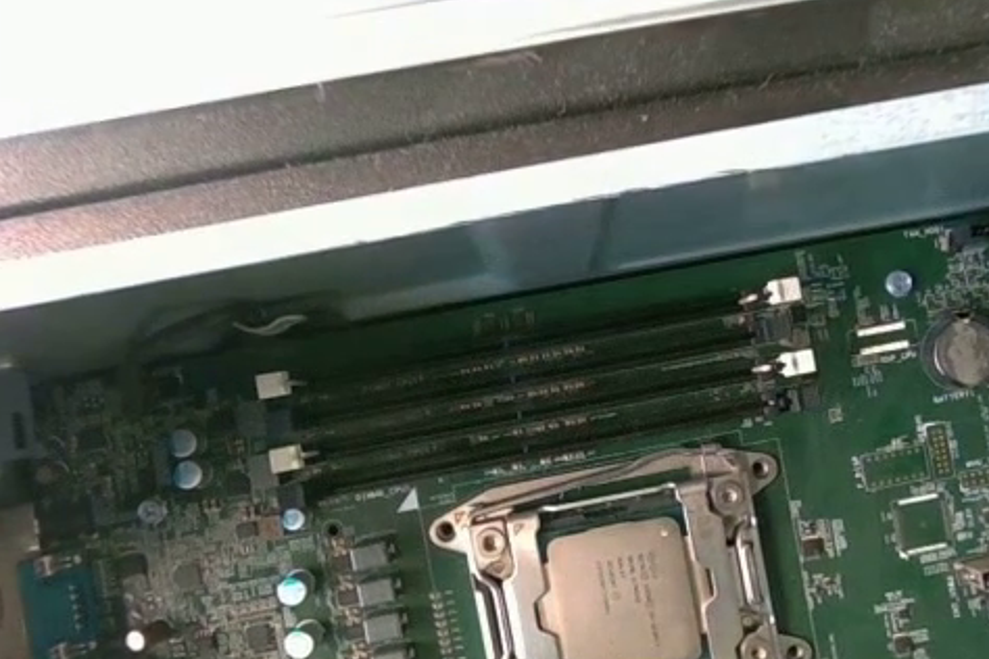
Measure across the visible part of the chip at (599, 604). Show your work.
Real size ≈ 4.4 cm
Opposite edges: (540, 617), (691, 585)
Apparent size = √((691 - 540)² + (617 - 585)²) = 154 px
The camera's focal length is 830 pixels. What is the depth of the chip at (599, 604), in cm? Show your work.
Depth = focal length · real size / apparent size = 830 · 4.4 / 154 = 23.7 cm
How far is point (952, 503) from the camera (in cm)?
24.7
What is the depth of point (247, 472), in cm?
23.7
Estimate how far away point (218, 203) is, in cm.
9.2
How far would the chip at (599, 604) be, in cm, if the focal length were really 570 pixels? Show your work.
Depth = focal length · real size / apparent size = 570 · 4.4 / 154 = 16.3 cm
